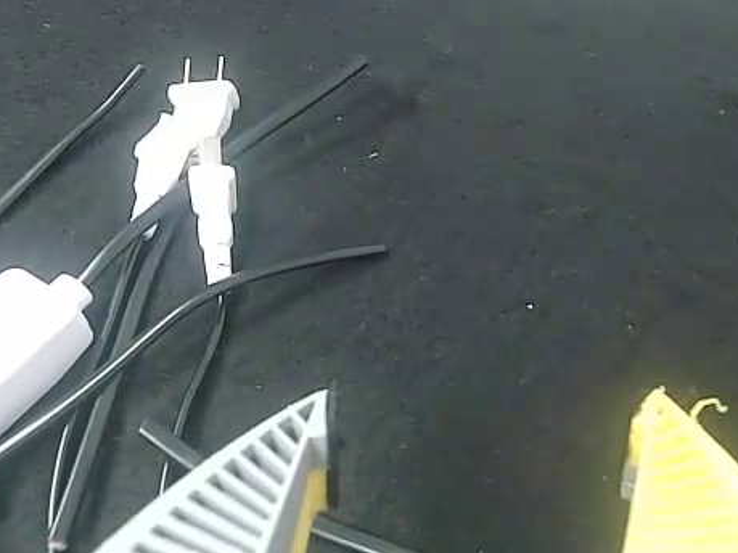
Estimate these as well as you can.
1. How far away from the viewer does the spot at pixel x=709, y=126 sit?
Roughly 0.280 metres
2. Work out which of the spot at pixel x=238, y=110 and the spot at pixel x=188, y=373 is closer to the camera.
The spot at pixel x=188, y=373
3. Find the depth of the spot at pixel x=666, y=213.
Roughly 0.253 metres
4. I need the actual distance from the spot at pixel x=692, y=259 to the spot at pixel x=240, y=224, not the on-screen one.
Roughly 0.151 metres
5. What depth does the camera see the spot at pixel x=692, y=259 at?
Roughly 0.240 metres
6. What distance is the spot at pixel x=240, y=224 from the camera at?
Roughly 0.247 metres
